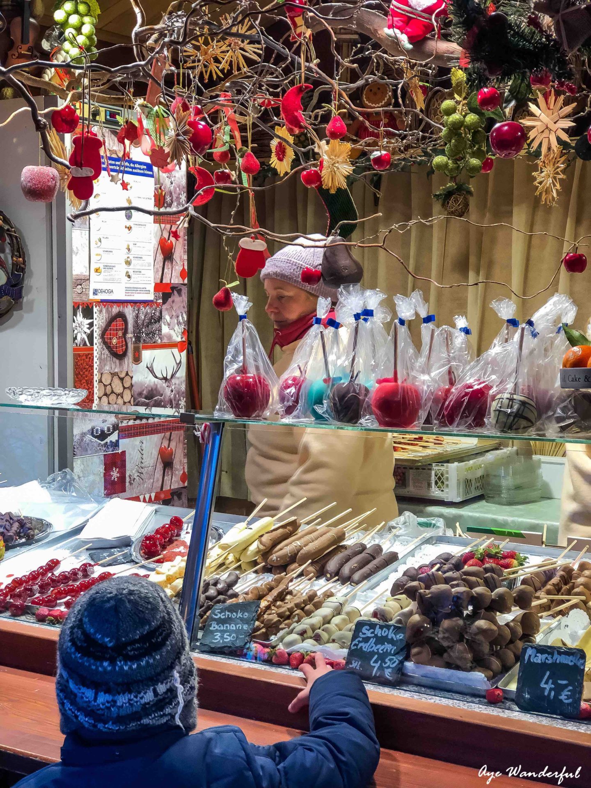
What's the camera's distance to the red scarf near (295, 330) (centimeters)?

286.3 cm.

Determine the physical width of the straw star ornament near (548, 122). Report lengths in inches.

2.8 in.

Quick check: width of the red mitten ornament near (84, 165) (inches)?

2.0 in.

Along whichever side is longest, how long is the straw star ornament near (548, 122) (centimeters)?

10.4 cm.

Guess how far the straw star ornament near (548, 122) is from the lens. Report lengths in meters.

1.766 m.

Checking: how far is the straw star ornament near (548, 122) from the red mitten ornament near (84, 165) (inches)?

28.7 in.

